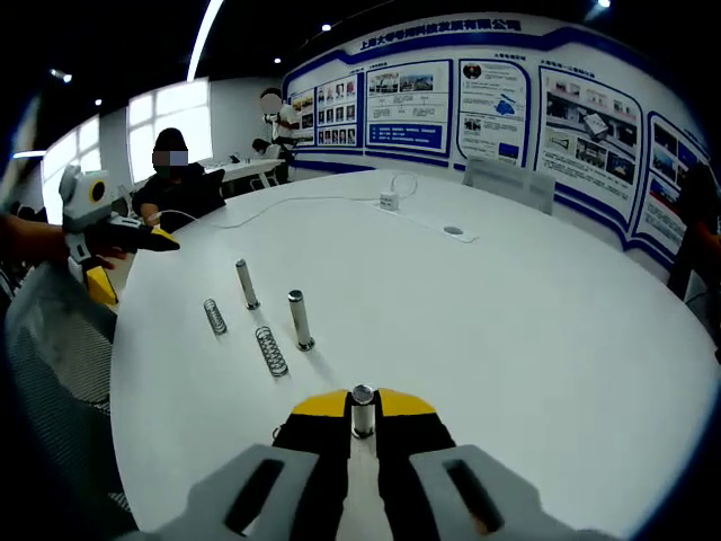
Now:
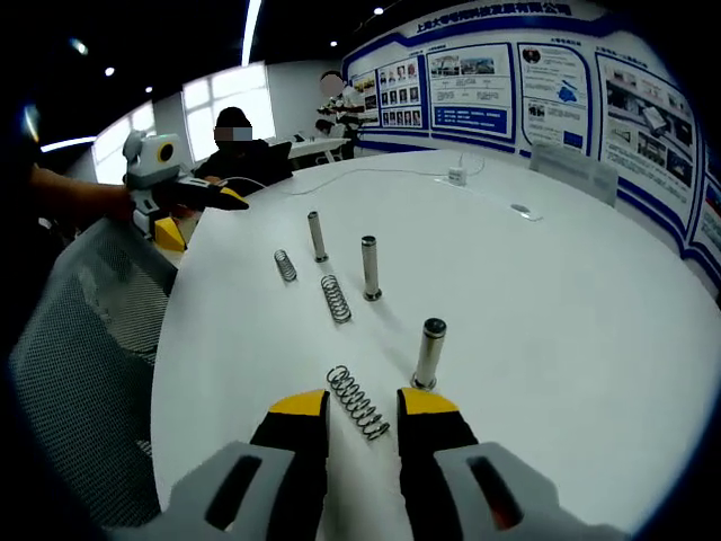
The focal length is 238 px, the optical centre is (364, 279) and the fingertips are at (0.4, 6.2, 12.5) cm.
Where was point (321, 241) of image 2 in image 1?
[251, 289]
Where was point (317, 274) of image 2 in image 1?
[250, 323]
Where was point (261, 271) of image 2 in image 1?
[194, 321]
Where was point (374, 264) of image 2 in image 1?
[303, 317]
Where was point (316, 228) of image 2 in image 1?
[244, 276]
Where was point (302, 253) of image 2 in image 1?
[234, 299]
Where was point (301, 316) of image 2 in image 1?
[238, 371]
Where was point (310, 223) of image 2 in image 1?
[238, 272]
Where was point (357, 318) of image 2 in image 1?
[293, 370]
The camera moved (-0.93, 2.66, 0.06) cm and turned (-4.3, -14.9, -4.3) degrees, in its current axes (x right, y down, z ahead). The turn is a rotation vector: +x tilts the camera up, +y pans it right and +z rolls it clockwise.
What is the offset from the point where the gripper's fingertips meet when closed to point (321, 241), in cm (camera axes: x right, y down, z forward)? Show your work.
In image 1: (251, 289)
Lens distortion: small
Corrected for the turn = (251, 289) rotated by (4.3, 14.9, 4.3) degrees = (320, 265)
Disparity in y = 265 - 241 = 24 px
Pixels from centre = 265 - 279 = -14 px
Depth = (focal length * move down - pixels from centre * move ahead) / disparity = (238 * 2.66 - (-14) * 0.06) / 24 = (633.08 - (-0.84)) / 24 = 633.92 / 24 = 26.4 cm
Right of the camera: about -4.9 cm
Down from the camera: about -4.3 cm
Offset = (right, down, depth) - fingertips = (-4.9, -4.3, 26.4) - (0.4, 6.2, 12.5) = (-5.3, -10.5, 13.9) cm
If I closed now, would that point be between the fingertips? no
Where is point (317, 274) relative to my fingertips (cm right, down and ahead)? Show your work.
In image 1: (250, 323)
Lens distortion: too large to triangulate
Depth: about 25.2 cm
Right of the camera = (x - centre x) * depth / focal length = (317 - 364) * 25.2 / 238 = -5.0 cm
Down from the camera = (y - centre y) * depth / focal length = (274 - 279) * 25.2 / 238 = -0.5 cm
Offset = (right, down, depth) - fingertips = (-5.0, -0.5, 25.2) - (0.4, 6.2, 12.5) = (-5.4, -6.7, 12.7) cm
If I closed now, would that point be between the fingertips? no
